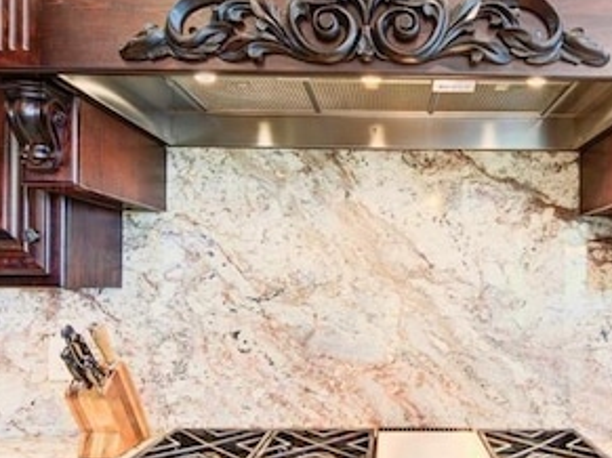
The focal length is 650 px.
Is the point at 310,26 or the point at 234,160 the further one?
the point at 234,160

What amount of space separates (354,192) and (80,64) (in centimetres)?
83

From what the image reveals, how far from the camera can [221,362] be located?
1.94m

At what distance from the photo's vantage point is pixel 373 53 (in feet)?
4.28

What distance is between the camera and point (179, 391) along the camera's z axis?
6.38ft

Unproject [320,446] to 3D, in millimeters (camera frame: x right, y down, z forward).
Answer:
(42, 572, 1666)

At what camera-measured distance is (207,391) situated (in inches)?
76.3

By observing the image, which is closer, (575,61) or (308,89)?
(575,61)

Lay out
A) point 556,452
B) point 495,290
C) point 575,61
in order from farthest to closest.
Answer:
point 495,290 > point 556,452 > point 575,61

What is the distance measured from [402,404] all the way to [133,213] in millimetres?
974

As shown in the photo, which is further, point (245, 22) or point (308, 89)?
point (308, 89)

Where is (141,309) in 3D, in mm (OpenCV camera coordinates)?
(-471, 243, 1964)

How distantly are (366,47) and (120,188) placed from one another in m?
0.73

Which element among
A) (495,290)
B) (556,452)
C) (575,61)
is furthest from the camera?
(495,290)

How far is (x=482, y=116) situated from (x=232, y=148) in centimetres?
73

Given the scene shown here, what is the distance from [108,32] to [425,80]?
0.64 metres

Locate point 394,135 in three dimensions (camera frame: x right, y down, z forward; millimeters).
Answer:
(259, -266, 1859)

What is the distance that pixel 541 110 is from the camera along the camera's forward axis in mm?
1727

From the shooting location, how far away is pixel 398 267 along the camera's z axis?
6.21 feet

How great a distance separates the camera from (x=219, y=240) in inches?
77.1

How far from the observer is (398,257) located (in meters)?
1.90

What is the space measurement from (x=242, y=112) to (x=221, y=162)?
0.56 ft

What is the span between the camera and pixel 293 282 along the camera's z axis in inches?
75.9
